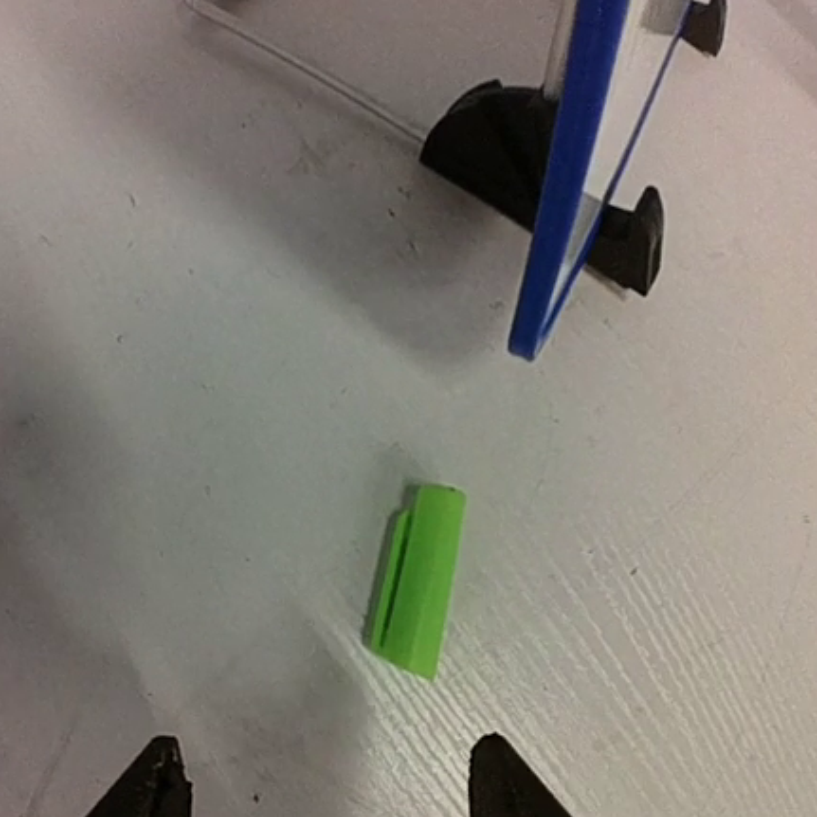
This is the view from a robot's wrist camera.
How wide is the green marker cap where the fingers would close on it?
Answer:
0.016m
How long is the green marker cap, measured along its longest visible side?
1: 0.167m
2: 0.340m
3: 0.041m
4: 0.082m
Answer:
3
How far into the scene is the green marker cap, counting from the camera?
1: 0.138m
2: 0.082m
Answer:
1
